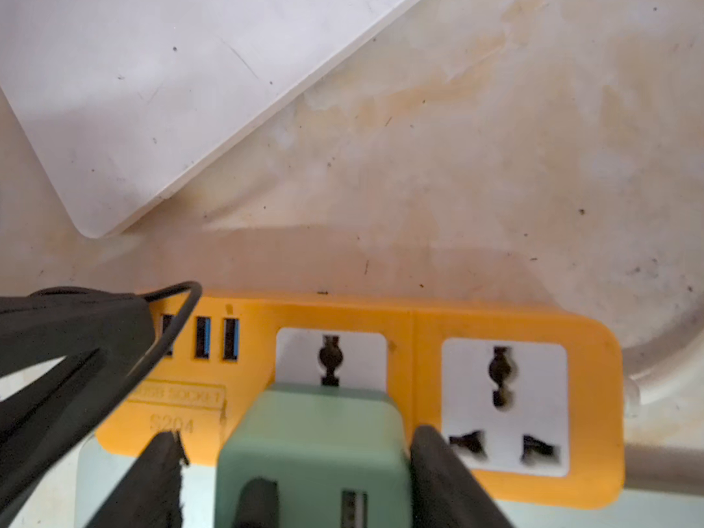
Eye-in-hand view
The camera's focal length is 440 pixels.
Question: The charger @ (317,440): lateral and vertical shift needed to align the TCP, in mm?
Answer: 6 mm right, 6 mm up

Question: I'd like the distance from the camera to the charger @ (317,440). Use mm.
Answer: approx. 94 mm

